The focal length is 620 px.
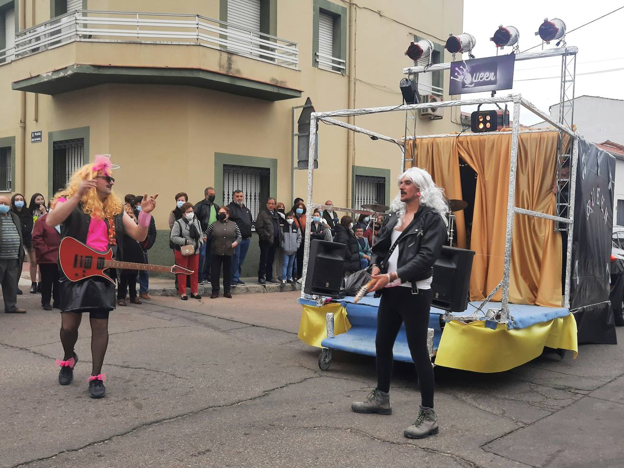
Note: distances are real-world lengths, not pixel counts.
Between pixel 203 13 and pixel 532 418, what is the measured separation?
1095cm

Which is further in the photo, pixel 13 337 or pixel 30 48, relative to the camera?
pixel 30 48

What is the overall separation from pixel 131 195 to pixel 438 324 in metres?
7.51

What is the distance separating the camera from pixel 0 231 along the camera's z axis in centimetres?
865

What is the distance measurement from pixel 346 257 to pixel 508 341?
4.88 metres

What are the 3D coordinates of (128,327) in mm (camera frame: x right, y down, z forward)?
(-2400, 1226, 8143)

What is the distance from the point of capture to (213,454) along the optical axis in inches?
157

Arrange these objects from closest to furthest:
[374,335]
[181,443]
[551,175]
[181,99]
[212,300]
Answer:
[181,443] < [374,335] < [551,175] < [212,300] < [181,99]

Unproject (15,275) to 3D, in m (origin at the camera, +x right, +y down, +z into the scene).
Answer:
(-4.27, 0.60, 8.97)

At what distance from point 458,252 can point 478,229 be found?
2545 mm

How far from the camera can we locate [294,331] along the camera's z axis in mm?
8437

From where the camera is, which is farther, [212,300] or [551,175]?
[212,300]

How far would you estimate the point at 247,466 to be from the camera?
149 inches

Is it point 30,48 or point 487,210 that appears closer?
point 487,210

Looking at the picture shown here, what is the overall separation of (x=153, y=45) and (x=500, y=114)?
7.38 meters

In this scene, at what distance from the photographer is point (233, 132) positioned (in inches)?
549

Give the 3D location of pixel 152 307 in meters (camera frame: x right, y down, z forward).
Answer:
(-2.53, 1.17, 9.89)

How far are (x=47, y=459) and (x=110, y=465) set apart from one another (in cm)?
41

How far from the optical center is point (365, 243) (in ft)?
45.7

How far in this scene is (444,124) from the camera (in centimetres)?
1984

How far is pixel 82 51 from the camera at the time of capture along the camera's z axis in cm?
1225

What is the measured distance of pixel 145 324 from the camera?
8456mm

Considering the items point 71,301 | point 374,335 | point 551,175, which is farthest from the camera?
point 551,175
